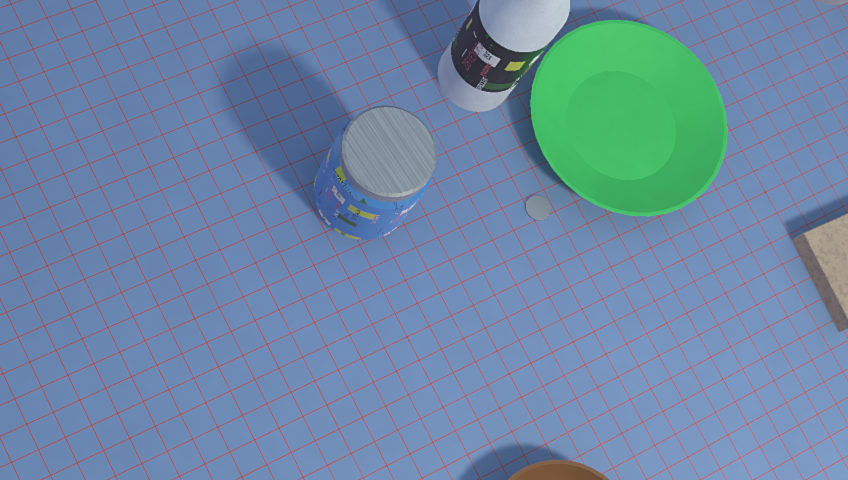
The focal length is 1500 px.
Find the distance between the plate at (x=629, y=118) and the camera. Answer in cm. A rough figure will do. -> 119 cm.
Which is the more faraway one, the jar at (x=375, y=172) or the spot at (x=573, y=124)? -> The spot at (x=573, y=124).
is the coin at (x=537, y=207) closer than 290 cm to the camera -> Yes.
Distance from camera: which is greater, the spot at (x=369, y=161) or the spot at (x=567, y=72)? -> The spot at (x=567, y=72).
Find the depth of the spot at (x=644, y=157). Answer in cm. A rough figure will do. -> 118 cm.
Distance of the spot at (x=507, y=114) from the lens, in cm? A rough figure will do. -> 117 cm.
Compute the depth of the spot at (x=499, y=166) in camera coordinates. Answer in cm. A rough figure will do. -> 116 cm.
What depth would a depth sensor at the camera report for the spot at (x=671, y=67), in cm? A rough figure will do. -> 120 cm.
